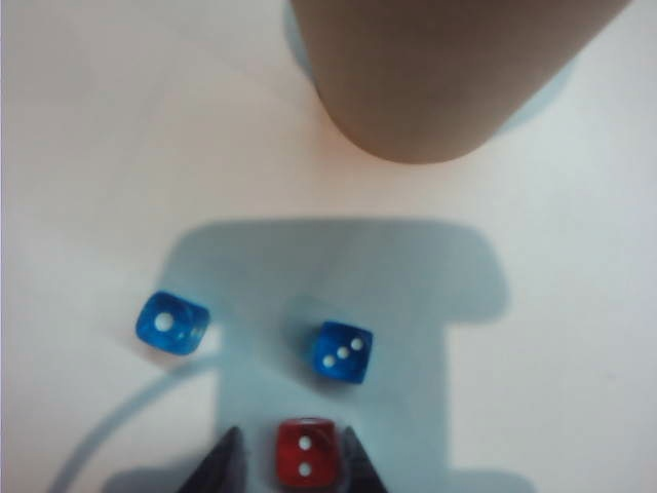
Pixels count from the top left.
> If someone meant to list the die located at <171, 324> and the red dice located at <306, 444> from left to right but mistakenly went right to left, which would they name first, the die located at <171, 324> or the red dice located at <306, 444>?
The red dice
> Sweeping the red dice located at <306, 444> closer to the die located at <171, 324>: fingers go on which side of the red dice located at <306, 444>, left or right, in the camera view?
Right
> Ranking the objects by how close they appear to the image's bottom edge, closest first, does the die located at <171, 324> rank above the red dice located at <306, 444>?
No
